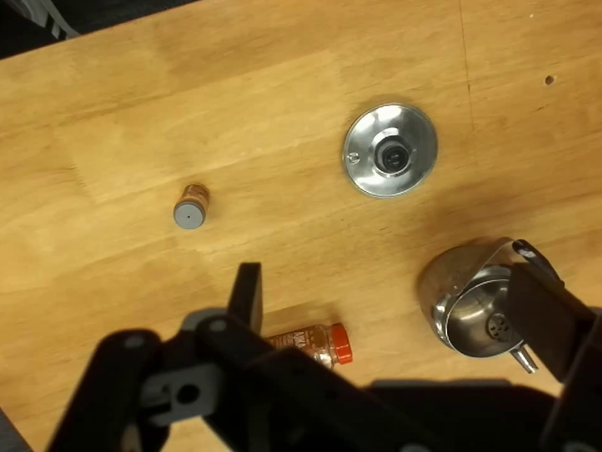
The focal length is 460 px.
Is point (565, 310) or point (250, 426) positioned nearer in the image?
point (250, 426)

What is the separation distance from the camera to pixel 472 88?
17.26 inches

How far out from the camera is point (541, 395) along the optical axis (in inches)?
3.69

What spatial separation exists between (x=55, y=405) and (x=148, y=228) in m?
0.268

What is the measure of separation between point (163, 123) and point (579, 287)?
1.655 ft

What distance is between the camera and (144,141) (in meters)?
0.440

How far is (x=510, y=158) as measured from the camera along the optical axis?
0.471 metres

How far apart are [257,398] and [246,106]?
0.373 meters

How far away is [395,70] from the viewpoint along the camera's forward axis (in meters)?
0.428

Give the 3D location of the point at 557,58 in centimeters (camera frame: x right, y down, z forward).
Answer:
(24.2, -15.8, 43.3)

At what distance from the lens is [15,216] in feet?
1.514

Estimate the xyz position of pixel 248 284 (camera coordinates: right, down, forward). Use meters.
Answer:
(-0.016, 0.018, 0.139)

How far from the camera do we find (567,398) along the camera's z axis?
0.080 m

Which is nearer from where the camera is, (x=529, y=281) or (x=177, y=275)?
(x=529, y=281)

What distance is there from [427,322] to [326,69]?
0.317 meters

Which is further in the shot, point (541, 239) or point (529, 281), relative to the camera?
point (541, 239)

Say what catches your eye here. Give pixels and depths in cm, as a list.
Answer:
- small grey-capped jar (191, 207): 41.5 cm

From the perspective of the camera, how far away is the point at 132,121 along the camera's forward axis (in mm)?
432
